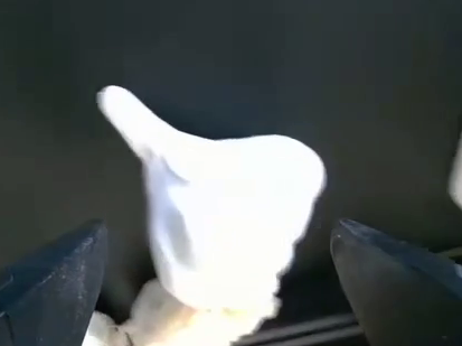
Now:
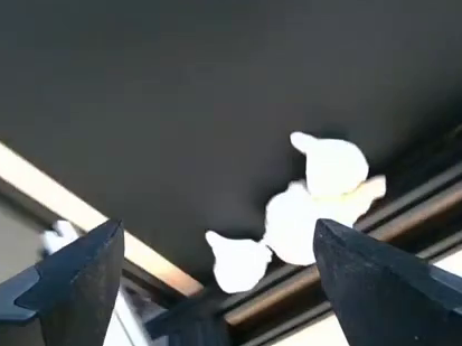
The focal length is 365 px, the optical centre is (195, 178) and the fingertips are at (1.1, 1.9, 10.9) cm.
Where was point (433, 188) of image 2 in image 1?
[322, 327]
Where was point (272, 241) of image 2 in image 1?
[137, 335]
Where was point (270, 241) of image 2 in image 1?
[132, 331]
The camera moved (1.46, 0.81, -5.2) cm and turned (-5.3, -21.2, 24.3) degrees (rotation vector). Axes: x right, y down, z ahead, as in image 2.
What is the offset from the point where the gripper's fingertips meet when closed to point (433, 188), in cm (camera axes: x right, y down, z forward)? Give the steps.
In image 1: (322, 327)
Lens distortion: small
Without the rotation = (322, 327) rotated by (5.3, 21.2, -24.3) degrees = (556, 211)
Disparity in x = 556 - 433 = 123 px
Pixels from centre = 556 - 195 = 361 px
Depth = (focal length * move right - pixels from centre * move ahead) / disparity = (365 * 1.46 - 361 * (-5.2)) / 123 = (532.9 - (-1877.2)) / 123 = 2410.1 / 123 = 19.6 cm
Right of the camera ≈ 13.0 cm
Down from the camera ≈ 0.6 cm
From the fingertips = (right, down, depth) - fingertips = (13.0, 0.6, 19.6) - (1.1, 1.9, 10.9) = (11.9, -1.3, 8.7) cm
Would the fingertips close on that exact spot? no
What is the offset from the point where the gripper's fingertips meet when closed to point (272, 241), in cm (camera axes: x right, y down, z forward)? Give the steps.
In image 1: (137, 335)
Lens distortion: small
Without the rotation = (137, 335) rotated by (5.3, 21.2, -24.3) degrees = (333, 284)
Disparity in x = 333 - 272 = 61 px
Pixels from centre = 333 - 195 = 138 px
Depth = (focal length * move right - pixels from centre * move ahead) / disparity = (365 * 1.46 - 138 * (-5.2)) / 61 = (532.9 - (-717.6)) / 61 = 1250.5 / 61 = 20.5 cm
Right of the camera = (x - centre x) * depth / focal length = (272 - 195) * 20.5 / 365 = 4.3 cm
Down from the camera = (y - centre y) * depth / focal length = (241 - 178) * 20.5 / 365 = 3.5 cm
From the fingertips = (right, down, depth) - fingertips = (4.3, 3.5, 20.5) - (1.1, 1.9, 10.9) = (3.2, 1.6, 9.6) cm
Would the fingertips close on that exact spot? no
